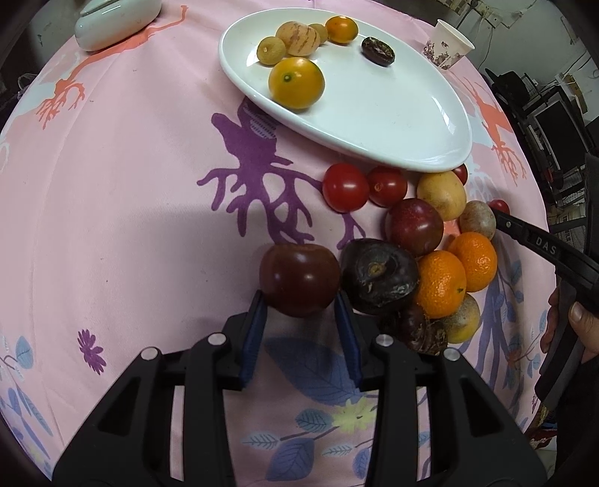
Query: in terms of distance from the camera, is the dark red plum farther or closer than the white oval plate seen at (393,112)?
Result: closer
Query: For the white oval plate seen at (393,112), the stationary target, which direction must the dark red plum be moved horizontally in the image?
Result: right
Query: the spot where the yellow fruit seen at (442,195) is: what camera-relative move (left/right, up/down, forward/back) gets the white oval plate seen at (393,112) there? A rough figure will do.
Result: 2 cm to the right, 9 cm down, 3 cm back
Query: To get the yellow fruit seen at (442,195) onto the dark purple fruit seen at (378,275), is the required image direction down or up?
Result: down
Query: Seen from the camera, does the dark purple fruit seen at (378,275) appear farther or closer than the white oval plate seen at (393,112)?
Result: closer
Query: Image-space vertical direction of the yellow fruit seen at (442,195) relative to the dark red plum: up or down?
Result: up
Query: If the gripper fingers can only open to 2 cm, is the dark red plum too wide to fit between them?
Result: yes
